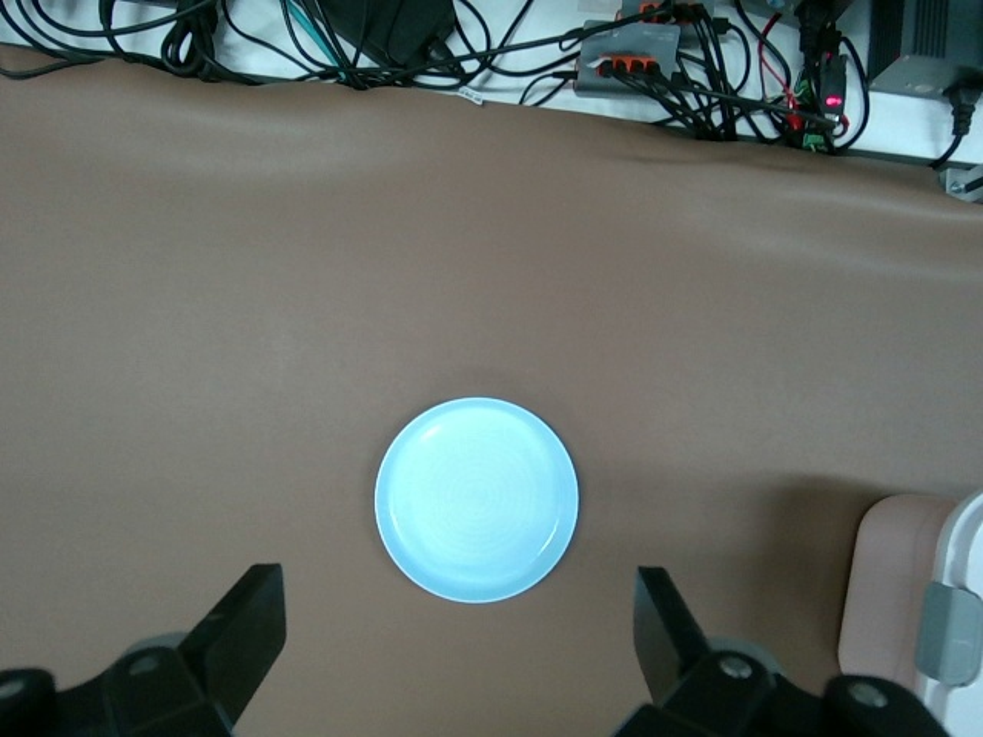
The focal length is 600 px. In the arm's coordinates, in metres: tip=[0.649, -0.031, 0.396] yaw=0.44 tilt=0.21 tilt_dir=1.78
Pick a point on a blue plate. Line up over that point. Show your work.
Blue plate: at (476, 484)
Spot straight below the gripper: (467, 492)
Error right in the picture ≈ 0.009 m
Error up in the picture ≈ 0.008 m
Picture right, in the arm's axes = (cos(yaw), sin(yaw)) = (cos(0.44), sin(0.44)) = (0.905, 0.426)
Picture up, in the arm's axes = (-sin(yaw), cos(yaw)) = (-0.426, 0.905)
Move = error right × picture right + error up × picture up = 0.009 × (0.905, 0.426) + 0.008 × (-0.426, 0.905) = (0.005, 0.011) m
Target = tip + move = (0.649, -0.031) + (0.005, 0.011) = (0.654, -0.020) m
Length of the move = √(0.005² + 0.011²) = 0.012 m
Lined up to begin with (within 0.02 m)? 0.012 < 0.02, so yes
